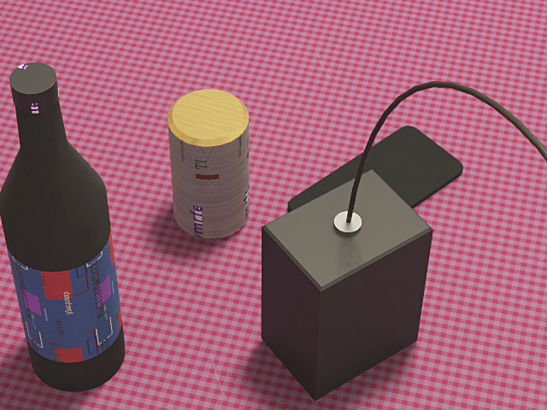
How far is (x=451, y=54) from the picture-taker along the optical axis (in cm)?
135.8

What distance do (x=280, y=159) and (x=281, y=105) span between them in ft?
0.23

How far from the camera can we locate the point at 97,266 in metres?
1.00

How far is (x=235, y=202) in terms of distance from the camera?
3.839ft

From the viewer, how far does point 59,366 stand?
1068 mm

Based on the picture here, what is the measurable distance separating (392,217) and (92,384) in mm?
273

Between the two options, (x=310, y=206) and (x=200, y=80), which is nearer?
(x=310, y=206)

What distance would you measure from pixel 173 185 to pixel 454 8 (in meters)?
0.40

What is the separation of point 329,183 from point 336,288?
252mm

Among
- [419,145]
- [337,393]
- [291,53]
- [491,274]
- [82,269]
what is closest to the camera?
[82,269]

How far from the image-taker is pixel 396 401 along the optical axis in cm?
108.9

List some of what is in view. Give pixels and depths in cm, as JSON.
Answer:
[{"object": "can", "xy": [209, 163], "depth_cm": 112.3}]

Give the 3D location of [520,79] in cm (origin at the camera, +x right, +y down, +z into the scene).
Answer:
(23.8, -12.1, 133.6)

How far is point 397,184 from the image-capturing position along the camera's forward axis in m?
1.23

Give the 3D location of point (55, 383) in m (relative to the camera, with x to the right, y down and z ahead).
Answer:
(-0.171, 0.140, 1.089)

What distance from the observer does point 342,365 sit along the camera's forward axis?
3.525 ft

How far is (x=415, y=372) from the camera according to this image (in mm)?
1107

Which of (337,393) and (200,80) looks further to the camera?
(200,80)
